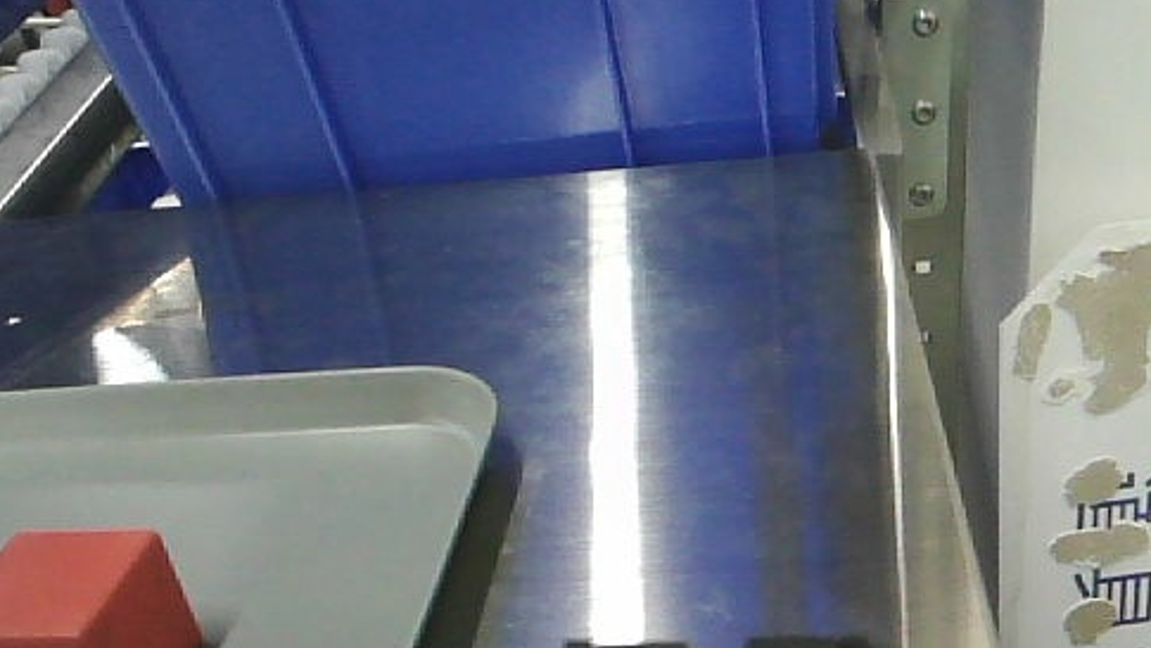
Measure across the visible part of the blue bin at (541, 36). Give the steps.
Physical size ~ 31.6 cm
Edges: (93, 36), (831, 36)
Size in pixels = 831 - 93 = 738 px
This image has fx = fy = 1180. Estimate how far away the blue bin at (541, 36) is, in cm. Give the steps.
Distance from the camera = focal length * physical size / size in pixels = 1180 * 31.6 / 738 = 50.5 cm
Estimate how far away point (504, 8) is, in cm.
49.8
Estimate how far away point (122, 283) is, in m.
0.481
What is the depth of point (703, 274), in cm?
42.9
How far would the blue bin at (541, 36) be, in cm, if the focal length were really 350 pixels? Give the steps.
Distance from the camera = focal length * physical size / size in pixels = 350 * 31.6 / 738 = 15.0 cm
